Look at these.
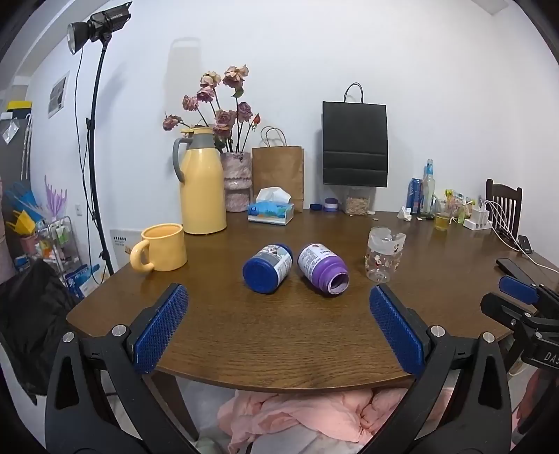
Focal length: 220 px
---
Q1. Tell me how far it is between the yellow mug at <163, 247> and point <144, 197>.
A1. approx. 80.5 centimetres

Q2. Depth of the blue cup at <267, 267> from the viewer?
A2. approx. 32.4 centimetres

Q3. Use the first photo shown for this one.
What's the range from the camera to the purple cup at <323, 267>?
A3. approx. 32.5 centimetres

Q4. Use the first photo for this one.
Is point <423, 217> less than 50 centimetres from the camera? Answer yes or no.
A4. no

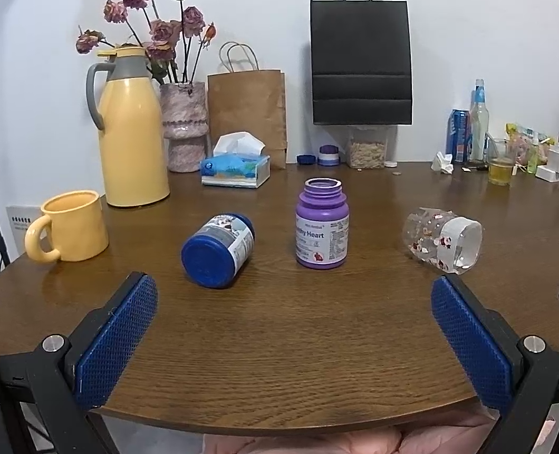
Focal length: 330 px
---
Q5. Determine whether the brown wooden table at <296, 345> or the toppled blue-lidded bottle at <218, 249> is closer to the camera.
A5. the brown wooden table

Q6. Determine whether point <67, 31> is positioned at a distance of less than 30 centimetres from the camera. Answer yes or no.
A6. no

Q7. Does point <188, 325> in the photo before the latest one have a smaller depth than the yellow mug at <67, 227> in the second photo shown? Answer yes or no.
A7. yes

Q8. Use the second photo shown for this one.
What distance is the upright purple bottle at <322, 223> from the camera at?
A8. approx. 36.3 centimetres

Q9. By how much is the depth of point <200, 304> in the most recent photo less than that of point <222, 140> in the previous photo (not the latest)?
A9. 43.9 centimetres

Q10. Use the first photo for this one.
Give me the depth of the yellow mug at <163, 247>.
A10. approx. 38.1 centimetres

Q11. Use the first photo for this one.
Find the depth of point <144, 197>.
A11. approx. 99.5 centimetres

